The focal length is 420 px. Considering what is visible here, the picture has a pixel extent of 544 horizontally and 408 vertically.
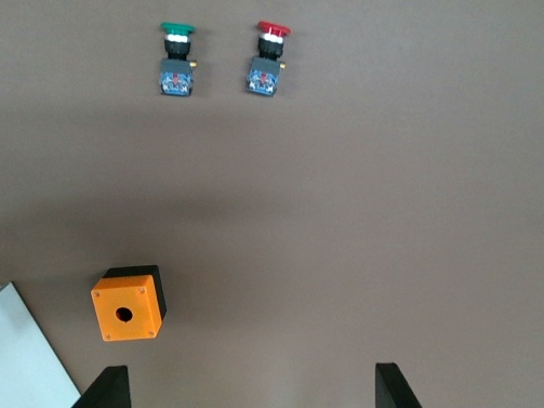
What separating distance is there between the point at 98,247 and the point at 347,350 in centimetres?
39.5

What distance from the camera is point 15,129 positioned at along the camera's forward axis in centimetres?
53.3

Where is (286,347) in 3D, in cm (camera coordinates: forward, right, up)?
(63.0, 2.1, -22.0)

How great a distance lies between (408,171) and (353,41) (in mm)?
178

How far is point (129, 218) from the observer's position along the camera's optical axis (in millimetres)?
569

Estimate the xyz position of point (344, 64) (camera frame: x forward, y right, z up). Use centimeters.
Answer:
(50.9, 8.8, 16.8)

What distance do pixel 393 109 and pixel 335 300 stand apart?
0.277 metres

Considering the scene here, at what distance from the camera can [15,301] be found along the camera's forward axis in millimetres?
586

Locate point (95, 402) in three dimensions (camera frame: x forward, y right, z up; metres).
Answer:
(0.122, -0.052, -0.058)

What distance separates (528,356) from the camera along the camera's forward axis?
2.086 feet

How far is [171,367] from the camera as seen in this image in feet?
2.104

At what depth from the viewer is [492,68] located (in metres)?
0.510

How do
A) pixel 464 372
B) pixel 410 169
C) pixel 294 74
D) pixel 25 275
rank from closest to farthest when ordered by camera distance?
1. pixel 294 74
2. pixel 410 169
3. pixel 25 275
4. pixel 464 372

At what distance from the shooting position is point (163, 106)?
52.5 centimetres

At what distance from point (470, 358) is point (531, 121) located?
1.196 feet

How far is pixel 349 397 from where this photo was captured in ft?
2.162

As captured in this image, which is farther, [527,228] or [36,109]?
[527,228]

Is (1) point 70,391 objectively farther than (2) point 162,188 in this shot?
Yes

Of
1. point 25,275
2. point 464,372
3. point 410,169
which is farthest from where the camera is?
point 464,372

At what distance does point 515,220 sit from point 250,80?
1.328 ft

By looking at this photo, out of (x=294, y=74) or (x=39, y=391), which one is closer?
(x=294, y=74)

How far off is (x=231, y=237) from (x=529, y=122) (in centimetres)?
41.5

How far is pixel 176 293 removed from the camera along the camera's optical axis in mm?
603
